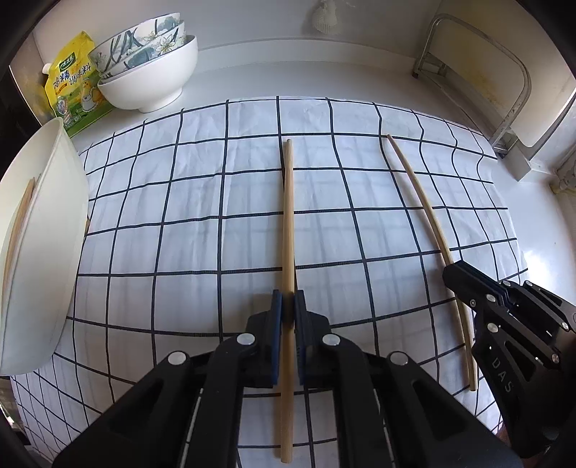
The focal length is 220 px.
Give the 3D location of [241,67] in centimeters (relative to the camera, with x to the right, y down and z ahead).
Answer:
(-7.1, -26.6, 25.5)

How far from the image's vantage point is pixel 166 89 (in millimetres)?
179

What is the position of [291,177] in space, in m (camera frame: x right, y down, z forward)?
(0.003, -0.048, 0.161)

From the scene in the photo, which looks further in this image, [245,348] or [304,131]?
[304,131]

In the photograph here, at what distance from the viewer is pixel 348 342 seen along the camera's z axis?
78 millimetres

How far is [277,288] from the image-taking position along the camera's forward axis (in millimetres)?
132

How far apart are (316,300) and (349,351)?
5.7 cm

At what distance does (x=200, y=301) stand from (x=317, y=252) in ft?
0.267

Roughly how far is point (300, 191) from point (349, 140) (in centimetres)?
7.5

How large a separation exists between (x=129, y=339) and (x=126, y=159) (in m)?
0.168

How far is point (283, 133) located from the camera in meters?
0.179

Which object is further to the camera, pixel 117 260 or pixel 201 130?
pixel 201 130

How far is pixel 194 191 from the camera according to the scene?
15.7 centimetres

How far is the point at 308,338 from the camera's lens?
8.1cm

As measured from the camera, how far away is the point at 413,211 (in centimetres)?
15.7

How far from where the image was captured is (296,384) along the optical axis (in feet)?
0.358

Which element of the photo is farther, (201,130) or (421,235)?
(201,130)

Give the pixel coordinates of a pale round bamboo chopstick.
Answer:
[288, 216]
